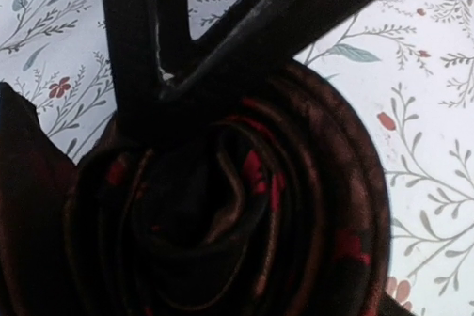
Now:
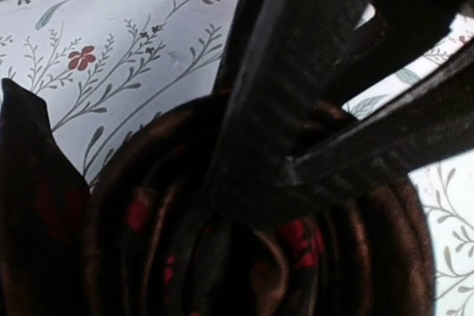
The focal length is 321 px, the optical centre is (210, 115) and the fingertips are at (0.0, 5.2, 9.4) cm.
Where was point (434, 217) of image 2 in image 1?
[402, 182]
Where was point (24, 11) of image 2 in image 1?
[14, 58]
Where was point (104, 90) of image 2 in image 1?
[77, 110]
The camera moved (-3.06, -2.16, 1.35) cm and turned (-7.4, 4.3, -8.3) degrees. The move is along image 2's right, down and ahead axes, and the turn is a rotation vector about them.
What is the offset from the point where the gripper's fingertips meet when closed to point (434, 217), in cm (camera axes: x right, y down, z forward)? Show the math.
Match in image 1: (402, 182)
Lens distortion: too large to triangulate
Estimated depth ~ 11.3 cm
Right of the camera ~ 9.9 cm
Down from the camera ~ 4.5 cm
From the fingertips = (right, down, depth) - fingertips = (9.9, 4.5, 11.3) - (0.0, 5.2, 9.4) = (9.9, -0.7, 1.9) cm
Between the fingers? no
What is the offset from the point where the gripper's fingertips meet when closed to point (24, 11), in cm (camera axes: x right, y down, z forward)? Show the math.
Match in image 1: (14, 58)
Lens distortion: too large to triangulate
Estimated depth ~ 15.0 cm
Right of the camera ~ -10.2 cm
Down from the camera ~ -5.7 cm
From the fingertips = (right, down, depth) - fingertips = (-10.2, -5.7, 15.0) - (0.0, 5.2, 9.4) = (-10.2, -10.9, 5.6) cm
Between the fingers? no
